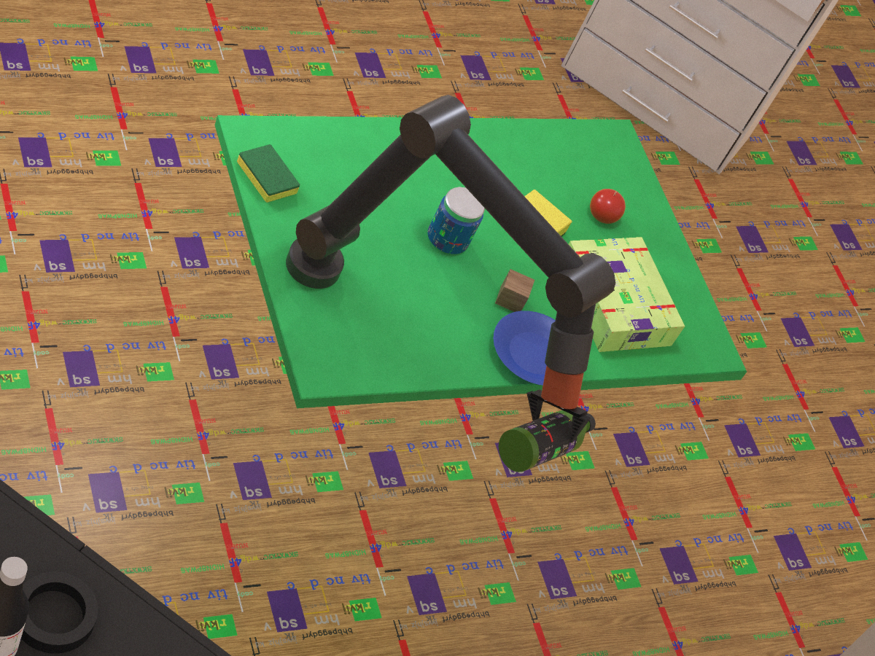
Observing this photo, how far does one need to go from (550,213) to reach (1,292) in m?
1.331

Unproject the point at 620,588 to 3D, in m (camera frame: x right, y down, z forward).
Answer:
(0.409, 0.584, 3.905)

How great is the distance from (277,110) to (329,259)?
1.587 meters

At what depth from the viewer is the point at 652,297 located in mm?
3173

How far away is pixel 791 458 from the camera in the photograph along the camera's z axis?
14.165ft

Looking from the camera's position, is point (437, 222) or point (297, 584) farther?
point (297, 584)

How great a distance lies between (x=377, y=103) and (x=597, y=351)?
66.39 inches

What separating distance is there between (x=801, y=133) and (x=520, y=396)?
1504 mm

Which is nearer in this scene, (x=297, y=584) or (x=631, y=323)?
(x=631, y=323)

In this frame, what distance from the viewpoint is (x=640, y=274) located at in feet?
10.496

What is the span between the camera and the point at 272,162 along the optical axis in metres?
3.128

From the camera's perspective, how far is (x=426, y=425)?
13.173 ft

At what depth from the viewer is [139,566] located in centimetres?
355.3

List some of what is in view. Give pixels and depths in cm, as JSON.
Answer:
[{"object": "jar", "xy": [456, 221], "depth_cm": 309.6}, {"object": "plate", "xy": [523, 343], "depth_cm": 308.1}]

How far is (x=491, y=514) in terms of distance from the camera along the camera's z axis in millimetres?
3917

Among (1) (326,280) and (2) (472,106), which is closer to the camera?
(1) (326,280)

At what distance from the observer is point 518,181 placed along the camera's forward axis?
3.338 meters

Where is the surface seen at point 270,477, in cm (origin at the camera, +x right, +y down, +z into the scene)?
(-36.4, 32.4, 379.0)
